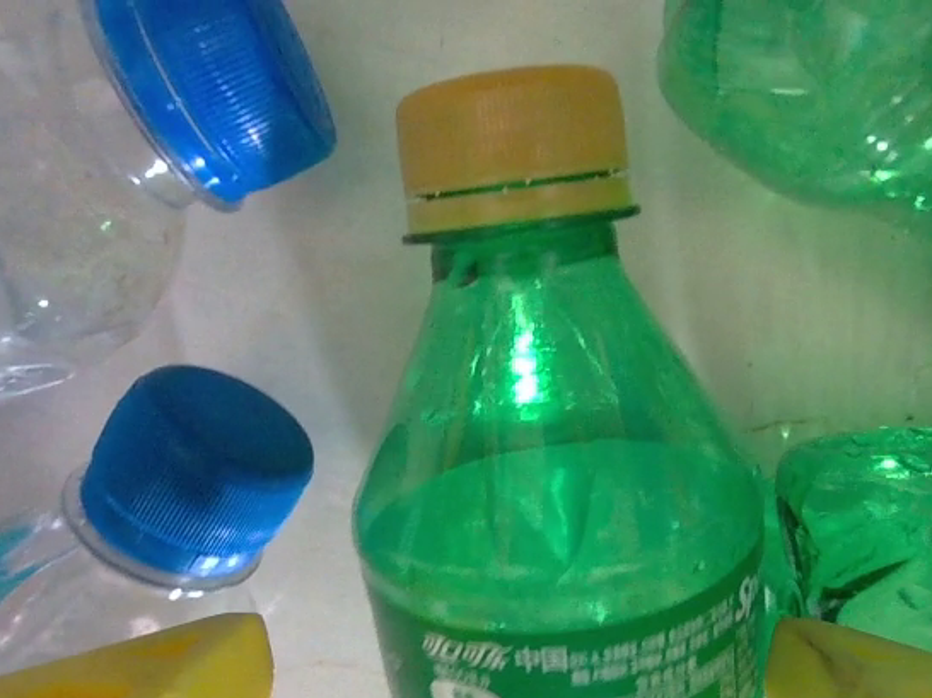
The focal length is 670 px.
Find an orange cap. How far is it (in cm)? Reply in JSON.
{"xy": [512, 128], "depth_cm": 7.7}
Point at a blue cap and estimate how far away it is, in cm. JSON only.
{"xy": [192, 470], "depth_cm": 9.8}
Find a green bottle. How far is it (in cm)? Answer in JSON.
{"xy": [559, 564], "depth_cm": 7.7}
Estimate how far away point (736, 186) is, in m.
0.120
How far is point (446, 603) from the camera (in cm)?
7.9
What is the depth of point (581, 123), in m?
0.078
